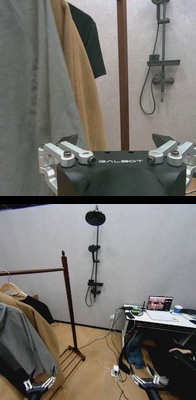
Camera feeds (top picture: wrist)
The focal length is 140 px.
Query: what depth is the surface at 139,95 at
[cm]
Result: about 133 centimetres
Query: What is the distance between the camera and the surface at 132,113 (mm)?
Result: about 1371 millimetres
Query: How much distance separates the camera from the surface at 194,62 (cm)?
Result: about 114 centimetres
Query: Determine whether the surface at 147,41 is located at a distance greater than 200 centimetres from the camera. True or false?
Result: false
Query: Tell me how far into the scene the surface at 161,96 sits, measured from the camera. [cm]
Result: about 121 centimetres
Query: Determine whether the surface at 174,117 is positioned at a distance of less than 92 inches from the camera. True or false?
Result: true
